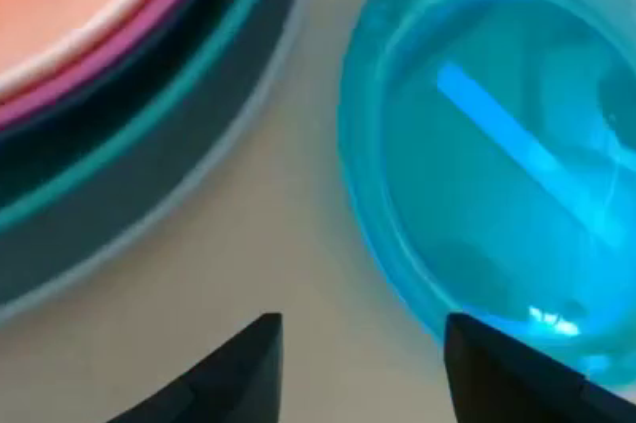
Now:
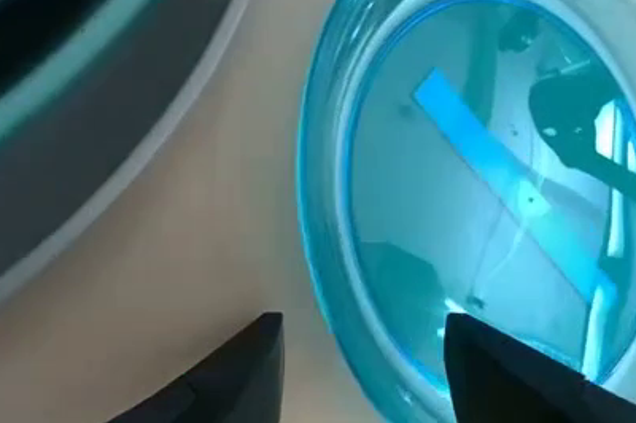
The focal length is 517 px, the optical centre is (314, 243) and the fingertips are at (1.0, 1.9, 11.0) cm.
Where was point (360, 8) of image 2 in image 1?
[375, 32]
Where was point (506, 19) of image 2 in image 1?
[506, 15]
